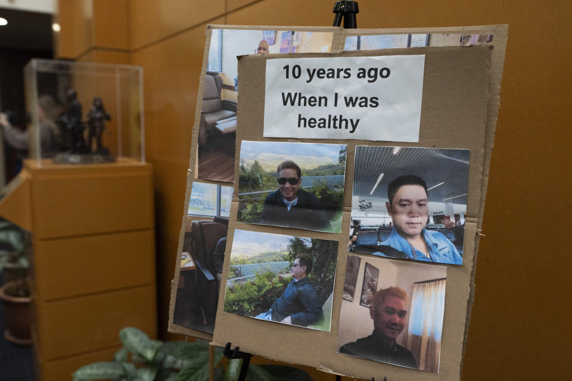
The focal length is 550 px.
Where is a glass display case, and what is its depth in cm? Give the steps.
Position in the image: (84, 112)
Endpoints: (26, 100), (144, 124)
Size in the image = sqrt((144 - 26)^2 + (124 - 100)^2) = 120 px
Actual size: about 47.8 cm
Depth = focal length * actual size / size in the image = 550 * 47.8 / 120 = 219.1 cm
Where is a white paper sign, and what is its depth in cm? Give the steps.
Position in the image: (345, 98)
Endpoints: (265, 99), (421, 96)
Size in the image = sqrt((421 - 265)^2 + (99 - 96)^2) = 156 px
Actual size: about 22.9 cm
Depth = focal length * actual size / size in the image = 550 * 22.9 / 156 = 80.7 cm
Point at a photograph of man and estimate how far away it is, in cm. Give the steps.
Position in the image: (202, 256)
Endpoints: (193, 328), (212, 184)
Size in the image = sqrt((212 - 193)^2 + (328 - 184)^2) = 145 px
Actual size: about 25.6 cm
Depth = focal length * actual size / size in the image = 550 * 25.6 / 145 = 97.1 cm
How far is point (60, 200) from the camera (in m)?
1.929
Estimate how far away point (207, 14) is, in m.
1.838
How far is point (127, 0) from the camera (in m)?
2.537
